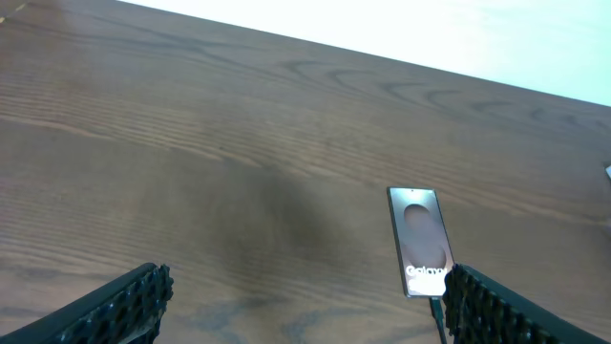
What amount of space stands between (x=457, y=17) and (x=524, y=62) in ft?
0.63

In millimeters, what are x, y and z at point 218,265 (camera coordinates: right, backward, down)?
(-110, -378, 114)

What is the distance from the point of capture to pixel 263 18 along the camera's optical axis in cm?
64.4

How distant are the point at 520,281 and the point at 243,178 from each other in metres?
0.42

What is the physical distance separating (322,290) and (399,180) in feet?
0.72

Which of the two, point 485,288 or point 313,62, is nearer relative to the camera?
point 485,288

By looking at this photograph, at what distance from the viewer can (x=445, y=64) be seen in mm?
682

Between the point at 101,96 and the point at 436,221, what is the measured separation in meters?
0.56

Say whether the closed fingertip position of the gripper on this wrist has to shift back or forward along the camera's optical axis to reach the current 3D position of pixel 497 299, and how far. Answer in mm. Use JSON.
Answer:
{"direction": "back", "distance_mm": 19}

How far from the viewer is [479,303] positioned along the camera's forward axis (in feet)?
0.28

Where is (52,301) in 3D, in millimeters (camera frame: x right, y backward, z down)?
(-275, -330, 139)

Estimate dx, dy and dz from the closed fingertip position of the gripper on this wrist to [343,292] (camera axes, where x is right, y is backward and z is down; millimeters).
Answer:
(45, -290, 116)

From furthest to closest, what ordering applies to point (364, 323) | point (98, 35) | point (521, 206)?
point (98, 35) → point (521, 206) → point (364, 323)

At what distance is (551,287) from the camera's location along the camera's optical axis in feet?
1.43

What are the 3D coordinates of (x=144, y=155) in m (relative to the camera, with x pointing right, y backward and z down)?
(-0.237, -0.449, -0.025)

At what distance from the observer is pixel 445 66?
0.68 m

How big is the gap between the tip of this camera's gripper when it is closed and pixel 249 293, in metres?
0.30

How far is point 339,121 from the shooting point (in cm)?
55.0

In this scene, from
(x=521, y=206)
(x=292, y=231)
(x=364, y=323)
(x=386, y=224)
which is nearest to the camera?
(x=364, y=323)

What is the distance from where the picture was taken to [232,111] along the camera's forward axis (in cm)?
52.3

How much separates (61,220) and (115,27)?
41.3 cm

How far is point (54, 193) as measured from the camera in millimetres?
394

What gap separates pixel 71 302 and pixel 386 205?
408 mm

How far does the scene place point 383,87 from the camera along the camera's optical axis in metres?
0.62

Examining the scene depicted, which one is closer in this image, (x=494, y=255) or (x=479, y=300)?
(x=479, y=300)

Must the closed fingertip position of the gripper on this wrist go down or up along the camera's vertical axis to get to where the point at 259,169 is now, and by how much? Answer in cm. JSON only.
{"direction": "up", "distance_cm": 3.8}

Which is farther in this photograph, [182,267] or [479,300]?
[182,267]
